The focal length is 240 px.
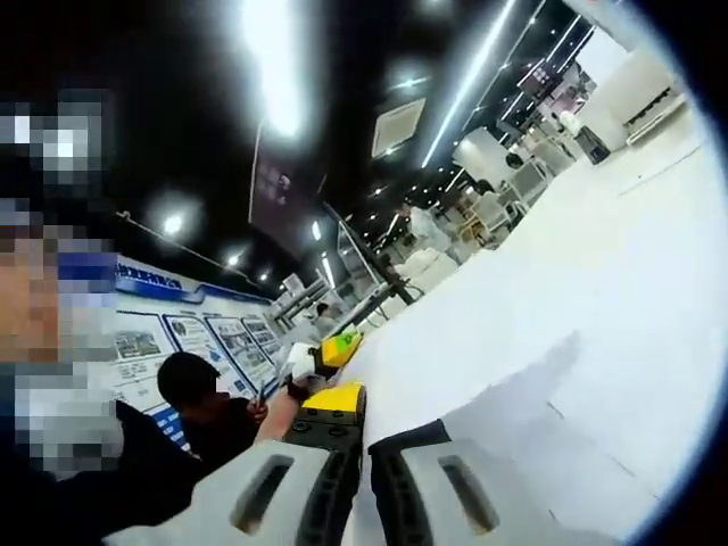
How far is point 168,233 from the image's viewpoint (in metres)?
2.012

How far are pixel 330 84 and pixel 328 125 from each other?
578mm

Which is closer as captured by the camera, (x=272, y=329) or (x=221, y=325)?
(x=221, y=325)

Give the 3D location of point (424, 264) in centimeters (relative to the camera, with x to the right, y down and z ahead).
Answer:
(51.9, -10.7, 203.7)

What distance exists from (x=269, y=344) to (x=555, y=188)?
12.933ft

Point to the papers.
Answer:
[569, 341]

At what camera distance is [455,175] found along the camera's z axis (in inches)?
195.25

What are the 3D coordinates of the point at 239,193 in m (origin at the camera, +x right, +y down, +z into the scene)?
(-1.485, -0.982, 2.445)

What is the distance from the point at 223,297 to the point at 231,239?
885 mm

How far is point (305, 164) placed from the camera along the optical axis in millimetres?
700

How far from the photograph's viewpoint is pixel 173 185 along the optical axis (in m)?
1.643

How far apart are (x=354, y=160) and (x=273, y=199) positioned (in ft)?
9.464

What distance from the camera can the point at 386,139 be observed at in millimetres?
2995

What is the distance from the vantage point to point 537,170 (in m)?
1.946

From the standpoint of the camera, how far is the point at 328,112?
7.259ft

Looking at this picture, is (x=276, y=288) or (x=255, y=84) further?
(x=276, y=288)

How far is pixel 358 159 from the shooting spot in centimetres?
342.1
